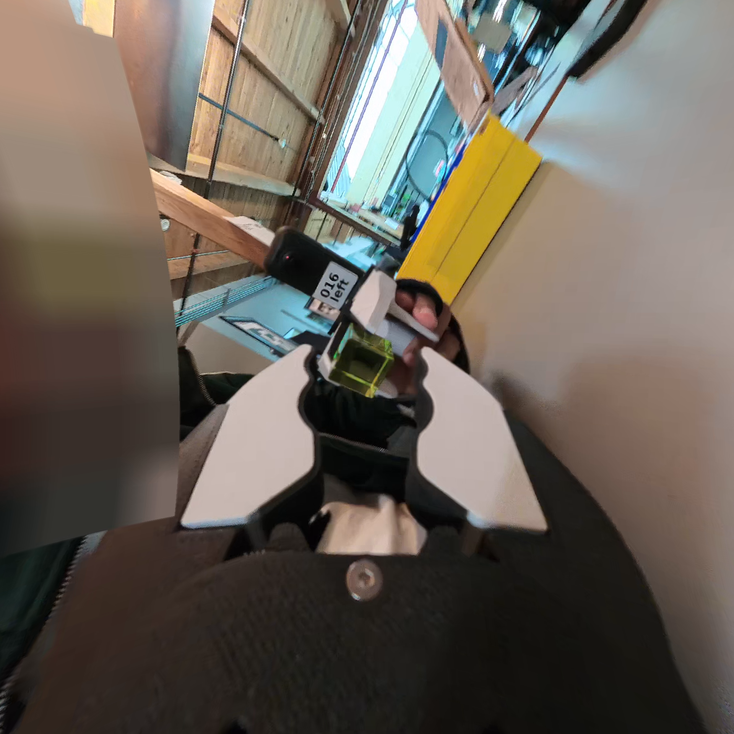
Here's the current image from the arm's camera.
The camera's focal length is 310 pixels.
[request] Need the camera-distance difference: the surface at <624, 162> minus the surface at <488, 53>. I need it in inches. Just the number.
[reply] -129.8
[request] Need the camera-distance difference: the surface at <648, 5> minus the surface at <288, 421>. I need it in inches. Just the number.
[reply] 10.4
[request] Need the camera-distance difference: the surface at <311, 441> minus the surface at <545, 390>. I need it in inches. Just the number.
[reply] -4.2
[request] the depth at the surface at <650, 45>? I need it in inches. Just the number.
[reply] 11.8
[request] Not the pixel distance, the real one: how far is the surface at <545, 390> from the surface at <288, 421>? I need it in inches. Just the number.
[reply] 6.5
